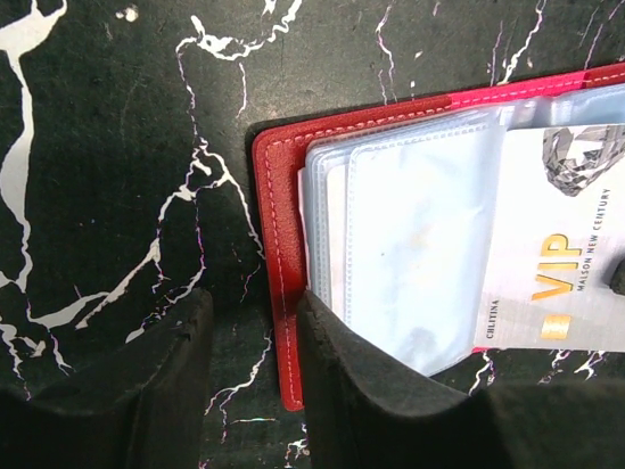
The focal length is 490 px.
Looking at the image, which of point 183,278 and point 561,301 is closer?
point 183,278

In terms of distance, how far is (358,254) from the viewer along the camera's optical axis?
0.144m

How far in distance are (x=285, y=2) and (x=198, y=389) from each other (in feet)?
0.307

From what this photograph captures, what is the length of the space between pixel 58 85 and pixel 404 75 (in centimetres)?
8.8

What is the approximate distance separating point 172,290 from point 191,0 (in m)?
0.078

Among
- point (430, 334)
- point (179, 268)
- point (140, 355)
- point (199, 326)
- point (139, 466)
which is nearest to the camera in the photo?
point (139, 466)

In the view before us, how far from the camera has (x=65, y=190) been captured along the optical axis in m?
0.117

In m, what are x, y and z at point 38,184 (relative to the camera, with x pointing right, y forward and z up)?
(-0.067, 0.114, 0.012)

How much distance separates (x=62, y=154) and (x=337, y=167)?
0.069m

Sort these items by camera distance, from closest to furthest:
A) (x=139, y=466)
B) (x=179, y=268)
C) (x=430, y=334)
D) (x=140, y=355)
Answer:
(x=139, y=466), (x=140, y=355), (x=179, y=268), (x=430, y=334)

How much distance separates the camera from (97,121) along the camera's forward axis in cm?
11.3

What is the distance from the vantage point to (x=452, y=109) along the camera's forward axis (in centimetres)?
14.4

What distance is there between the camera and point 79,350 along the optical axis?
0.460 ft

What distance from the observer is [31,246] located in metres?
0.121

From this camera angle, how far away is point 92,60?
0.349 feet

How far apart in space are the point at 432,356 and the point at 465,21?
4.27 inches

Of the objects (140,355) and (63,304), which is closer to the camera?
(140,355)

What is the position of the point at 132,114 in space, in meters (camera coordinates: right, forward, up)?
(-0.043, 0.115, 0.029)

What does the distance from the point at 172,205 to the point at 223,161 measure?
18 millimetres

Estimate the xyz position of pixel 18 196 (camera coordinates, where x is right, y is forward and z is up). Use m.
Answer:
(-0.072, 0.114, 0.009)

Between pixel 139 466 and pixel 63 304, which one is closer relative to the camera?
pixel 139 466

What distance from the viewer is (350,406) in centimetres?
6.6

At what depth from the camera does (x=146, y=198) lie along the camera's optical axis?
126 millimetres
